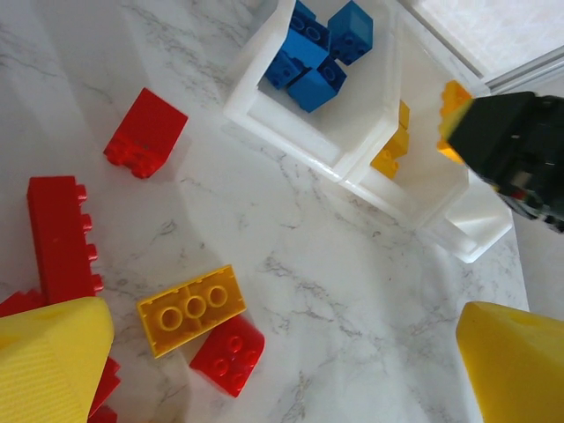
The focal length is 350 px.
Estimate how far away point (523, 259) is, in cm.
65.1
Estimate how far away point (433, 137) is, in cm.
38.7
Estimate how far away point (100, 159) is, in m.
0.21
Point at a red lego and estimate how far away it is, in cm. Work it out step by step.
Position in the image: (142, 144)
Edges: (128, 167), (167, 103)
Size in the image = √((167 − 128)² + (167 − 103)²) = 75 px
Actual size ≈ 4.6 cm
Depth = focal length × actual size / size in the image = 350 × 4.6 / 75 = 21.5 cm
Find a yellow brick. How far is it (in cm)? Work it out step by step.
Position in the image: (177, 315)
Edges: (145, 330), (239, 291)
Size in the image = √((239 − 145)² + (330 − 291)²) = 102 px
Actual size ≈ 6.1 cm
Depth = focal length × actual size / size in the image = 350 × 6.1 / 102 = 20.9 cm
